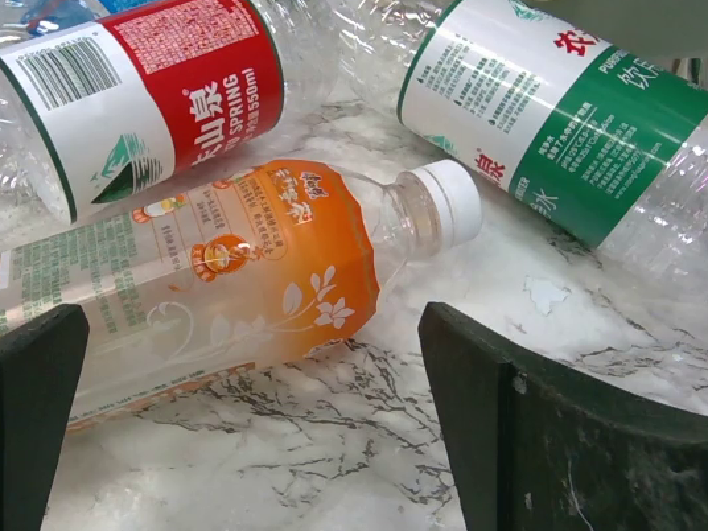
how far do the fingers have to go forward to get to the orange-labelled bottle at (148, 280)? About 11 millimeters, forward only.
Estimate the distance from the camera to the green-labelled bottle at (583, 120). Maybe 184 millimeters.
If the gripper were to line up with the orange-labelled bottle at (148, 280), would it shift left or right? My answer: left.
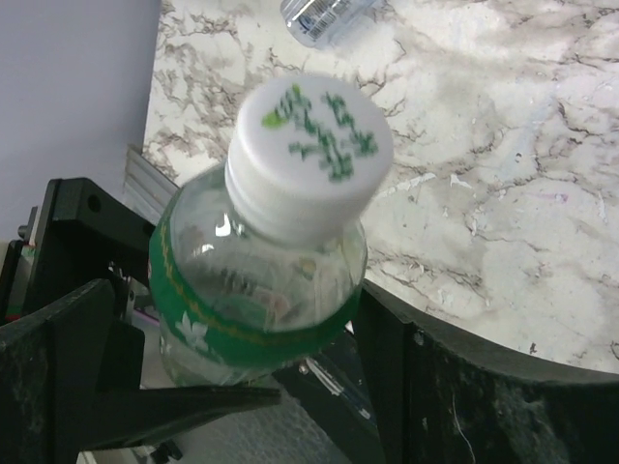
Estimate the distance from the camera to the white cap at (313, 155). Maybe 76 millimeters.
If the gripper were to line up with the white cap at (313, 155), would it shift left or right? My answer: right.
